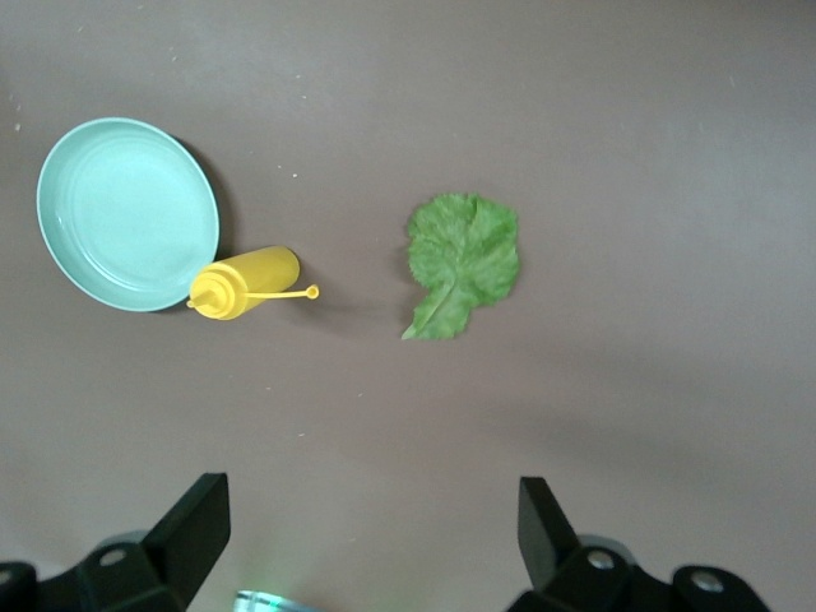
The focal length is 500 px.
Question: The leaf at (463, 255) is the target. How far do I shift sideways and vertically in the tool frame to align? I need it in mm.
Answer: Right by 67 millimeters, then up by 73 millimeters

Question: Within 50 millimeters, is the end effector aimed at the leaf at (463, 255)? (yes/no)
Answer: No

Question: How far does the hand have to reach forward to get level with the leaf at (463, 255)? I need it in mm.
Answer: About 349 millimeters

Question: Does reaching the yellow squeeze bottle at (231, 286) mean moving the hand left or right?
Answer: Left

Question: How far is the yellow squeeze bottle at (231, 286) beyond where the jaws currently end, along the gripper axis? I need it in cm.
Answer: About 23 centimeters

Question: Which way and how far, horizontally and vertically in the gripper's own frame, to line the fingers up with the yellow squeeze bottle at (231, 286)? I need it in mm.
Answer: Left by 130 millimeters, then up by 51 millimeters

